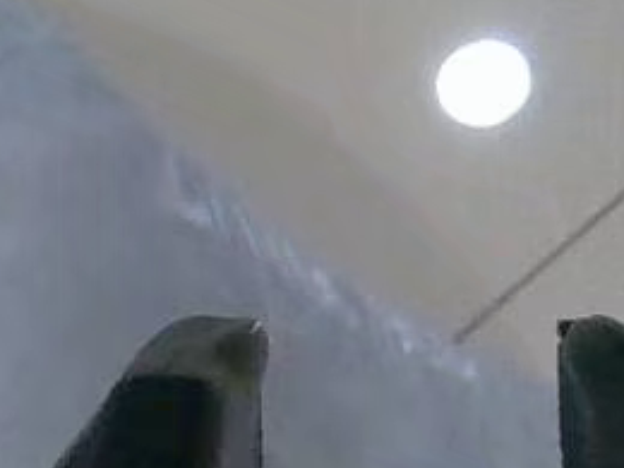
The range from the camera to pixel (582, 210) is 52.8 cm.
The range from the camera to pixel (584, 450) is 9.1 cm.
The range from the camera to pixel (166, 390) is 7.7 cm.
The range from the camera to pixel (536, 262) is 52.0 cm.
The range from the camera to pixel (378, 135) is 56.4 cm.
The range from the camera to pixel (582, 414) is 9.3 cm.
